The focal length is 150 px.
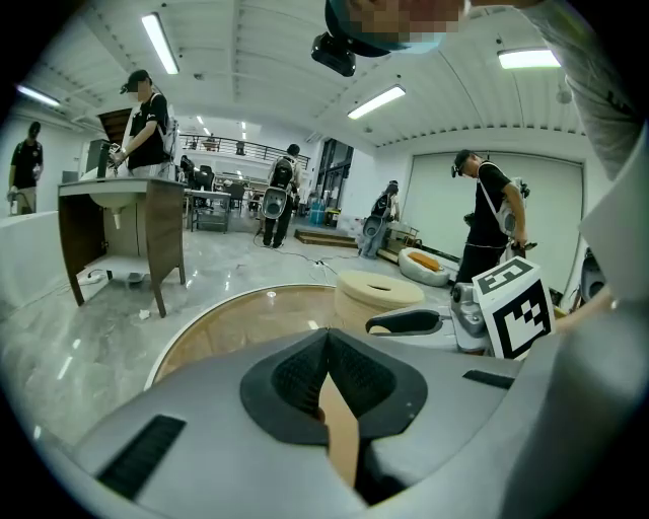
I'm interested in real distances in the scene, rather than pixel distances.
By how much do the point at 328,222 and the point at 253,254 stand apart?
3.915m

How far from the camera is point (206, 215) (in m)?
2.609

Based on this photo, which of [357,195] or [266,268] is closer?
[266,268]

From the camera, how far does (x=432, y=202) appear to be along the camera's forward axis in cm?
285.4

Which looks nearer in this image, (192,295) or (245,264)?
(192,295)

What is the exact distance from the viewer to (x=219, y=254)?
152.1 centimetres

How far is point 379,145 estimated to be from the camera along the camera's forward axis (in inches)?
142.92

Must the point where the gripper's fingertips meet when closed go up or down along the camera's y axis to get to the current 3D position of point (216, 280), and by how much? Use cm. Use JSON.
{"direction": "down", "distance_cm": 15.3}

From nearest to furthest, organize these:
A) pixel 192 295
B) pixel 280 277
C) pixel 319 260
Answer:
1. pixel 192 295
2. pixel 280 277
3. pixel 319 260

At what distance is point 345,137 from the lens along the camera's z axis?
3387 mm

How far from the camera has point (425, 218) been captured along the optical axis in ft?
9.925

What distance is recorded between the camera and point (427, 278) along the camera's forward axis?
7.257 ft

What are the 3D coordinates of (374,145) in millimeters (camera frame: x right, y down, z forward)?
(1410, -3127, 3669)

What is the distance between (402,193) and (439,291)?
2416 mm

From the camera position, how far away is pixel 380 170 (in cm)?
373.9

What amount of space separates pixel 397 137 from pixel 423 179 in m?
1.241

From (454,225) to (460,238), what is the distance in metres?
0.293

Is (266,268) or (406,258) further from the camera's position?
(406,258)

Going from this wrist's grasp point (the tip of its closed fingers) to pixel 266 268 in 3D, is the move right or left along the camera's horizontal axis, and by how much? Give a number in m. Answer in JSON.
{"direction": "left", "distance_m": 0.627}

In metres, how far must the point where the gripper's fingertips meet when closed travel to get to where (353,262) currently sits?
2.422

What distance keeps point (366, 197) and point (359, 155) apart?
1.516 meters

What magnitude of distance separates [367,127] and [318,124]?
1.171 metres

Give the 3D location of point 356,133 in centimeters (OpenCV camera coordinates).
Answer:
(82.0, -319.4, 331.5)

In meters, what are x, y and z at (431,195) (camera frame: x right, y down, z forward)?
(2.362, -1.336, 2.852)

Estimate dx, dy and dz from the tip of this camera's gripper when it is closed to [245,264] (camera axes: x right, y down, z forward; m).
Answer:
(-0.842, 0.041, 1.388)

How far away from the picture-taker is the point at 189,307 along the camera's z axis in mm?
728

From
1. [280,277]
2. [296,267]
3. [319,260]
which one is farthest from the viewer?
[319,260]
